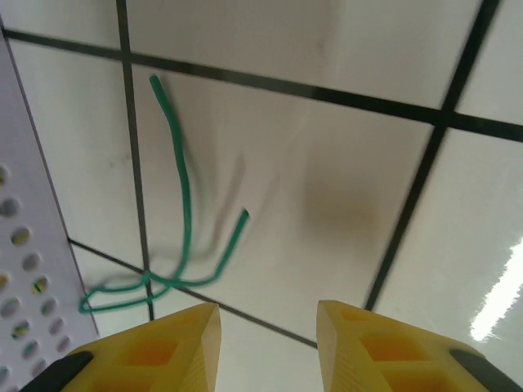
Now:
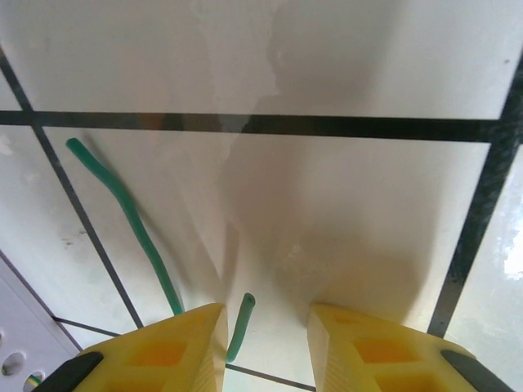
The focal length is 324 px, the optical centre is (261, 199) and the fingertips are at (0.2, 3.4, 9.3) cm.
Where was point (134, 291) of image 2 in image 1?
[151, 212]
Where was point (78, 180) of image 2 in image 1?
[142, 111]
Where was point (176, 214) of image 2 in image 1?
[209, 147]
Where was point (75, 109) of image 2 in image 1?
[162, 54]
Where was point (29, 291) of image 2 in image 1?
[57, 212]
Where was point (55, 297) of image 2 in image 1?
[78, 219]
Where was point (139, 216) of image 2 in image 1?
[181, 145]
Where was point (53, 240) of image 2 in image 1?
[101, 163]
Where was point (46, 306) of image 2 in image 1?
[65, 227]
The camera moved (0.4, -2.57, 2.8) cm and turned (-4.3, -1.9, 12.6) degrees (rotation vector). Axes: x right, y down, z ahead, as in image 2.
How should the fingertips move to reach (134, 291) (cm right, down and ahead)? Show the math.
In image 1: (151, 212)
Lens distortion: small
Without the rotation = (151, 212) rotated by (4.3, 1.9, -12.6) degrees = (166, 210)
Shift in y = 210 - 291 = -81 px
Pixels from centre = 210 - 199 = 11 px
Depth = (focal length * move down - pixels from centre * move ahead) / shift = (324 * (-2.57) - 11 * 2.8) / (-81) = (-832.68 - 30.8) / (-81) = -863.48 / (-81) = 10.7 cm
Right of the camera = (x - centre x) * depth / focal length = (134 - 261) * 10.7 / 324 = -4.2 cm
Down from the camera = (y - centre y) * depth / focal length = (291 - 199) * 10.7 / 324 = 3.0 cm
From the fingertips = (right, down, depth) - fingertips = (-4.2, 3.0, 10.7) - (0.2, 3.4, 9.3) = (-4.4, -0.4, 1.4) cm
Between the fingers? maybe
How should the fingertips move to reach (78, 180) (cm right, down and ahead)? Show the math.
In image 1: (142, 111)
Lens distortion: small
Without the rotation = (142, 111) rotated by (4.3, 1.9, -12.6) degrees = (133, 113)
Shift in y = 113 - 180 = -67 px
Pixels from centre = 113 - 199 = -86 px
Depth = (focal length * move down - pixels from centre * move ahead) / shift = (324 * (-2.57) - (-86) * 2.8) / (-67) = (-832.68 - (-240.8)) / (-67) = -591.88 / (-67) = 8.8 cm
Right of the camera = (x - centre x) * depth / focal length = (78 - 261) * 8.8 / 324 = -5.0 cm
Down from the camera = (y - centre y) * depth / focal length = (180 - 199) * 8.8 / 324 = -0.5 cm
From the fingertips = (right, down, depth) - fingertips = (-5.0, -0.5, 8.8) - (0.2, 3.4, 9.3) = (-5.2, -3.9, -0.5) cm
Between the fingers? no
